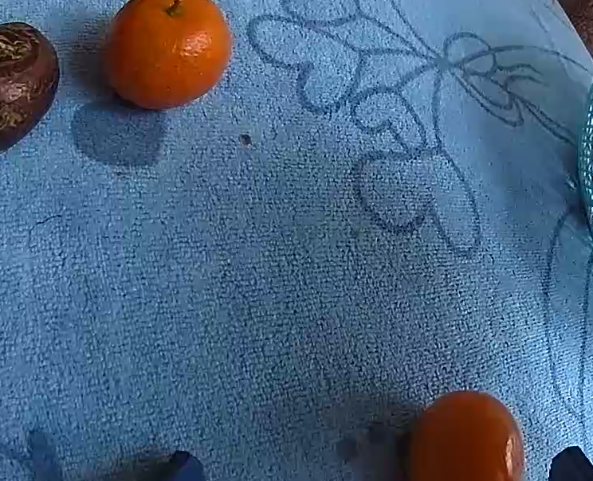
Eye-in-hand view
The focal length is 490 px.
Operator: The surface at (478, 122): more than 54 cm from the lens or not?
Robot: No.
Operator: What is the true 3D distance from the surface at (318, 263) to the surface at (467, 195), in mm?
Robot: About 84 mm apart.
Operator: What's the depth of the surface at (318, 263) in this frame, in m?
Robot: It's 0.152 m away.
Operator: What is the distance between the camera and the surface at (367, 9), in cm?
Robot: Somewhere near 21.7 cm.
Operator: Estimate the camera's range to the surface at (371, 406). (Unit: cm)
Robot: 14.1 cm.
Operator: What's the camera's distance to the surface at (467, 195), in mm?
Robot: Roughly 198 mm from the viewpoint.
